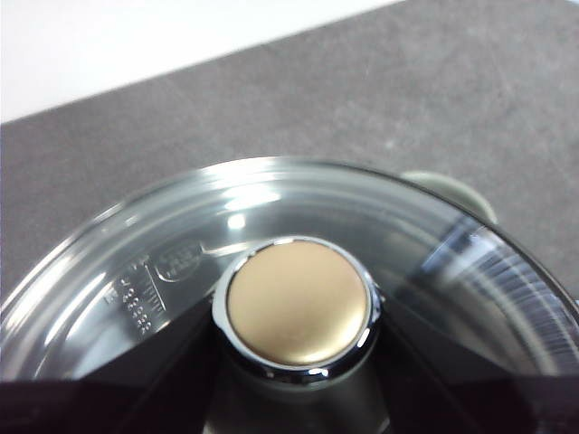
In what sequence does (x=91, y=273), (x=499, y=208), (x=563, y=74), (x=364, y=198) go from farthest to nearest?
(x=563, y=74) > (x=499, y=208) > (x=364, y=198) > (x=91, y=273)

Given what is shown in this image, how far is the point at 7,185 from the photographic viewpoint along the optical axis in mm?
428

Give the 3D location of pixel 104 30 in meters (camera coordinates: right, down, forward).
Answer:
(-0.230, -0.225, 0.495)

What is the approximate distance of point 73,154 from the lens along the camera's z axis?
1.508 ft

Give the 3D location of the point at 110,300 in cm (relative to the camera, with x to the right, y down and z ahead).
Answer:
(-7.5, 3.4, 16.7)

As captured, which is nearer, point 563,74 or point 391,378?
point 391,378

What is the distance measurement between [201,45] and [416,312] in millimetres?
530

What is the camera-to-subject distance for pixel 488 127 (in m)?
0.484

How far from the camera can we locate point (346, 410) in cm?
10.2

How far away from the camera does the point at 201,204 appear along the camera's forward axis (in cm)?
19.0

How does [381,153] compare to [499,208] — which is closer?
[499,208]

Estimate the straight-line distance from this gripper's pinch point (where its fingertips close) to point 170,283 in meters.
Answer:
0.068

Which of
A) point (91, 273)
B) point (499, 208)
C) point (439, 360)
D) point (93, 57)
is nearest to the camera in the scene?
point (439, 360)

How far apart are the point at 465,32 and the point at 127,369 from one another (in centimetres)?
71.2

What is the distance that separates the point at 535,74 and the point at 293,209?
0.529 m

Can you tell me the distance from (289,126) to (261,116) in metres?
0.039

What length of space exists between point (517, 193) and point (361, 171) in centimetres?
29.1

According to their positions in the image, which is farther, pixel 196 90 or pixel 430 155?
pixel 196 90

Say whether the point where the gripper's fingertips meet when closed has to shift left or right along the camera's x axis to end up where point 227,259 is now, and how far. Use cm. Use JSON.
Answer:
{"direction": "left", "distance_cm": 3.0}

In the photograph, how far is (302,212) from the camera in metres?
0.192

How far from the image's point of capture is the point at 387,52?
1.978ft

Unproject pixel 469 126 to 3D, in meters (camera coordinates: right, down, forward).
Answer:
(0.205, -0.108, 0.487)

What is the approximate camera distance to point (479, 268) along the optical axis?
0.555ft

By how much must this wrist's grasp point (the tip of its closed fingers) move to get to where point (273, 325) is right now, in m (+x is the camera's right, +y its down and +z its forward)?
(-0.005, -0.003, -0.041)

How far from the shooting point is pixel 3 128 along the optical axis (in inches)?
19.41

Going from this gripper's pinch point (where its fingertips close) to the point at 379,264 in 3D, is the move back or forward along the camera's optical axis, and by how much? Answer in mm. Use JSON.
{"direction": "forward", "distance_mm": 48}

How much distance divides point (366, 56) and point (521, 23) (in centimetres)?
28.5
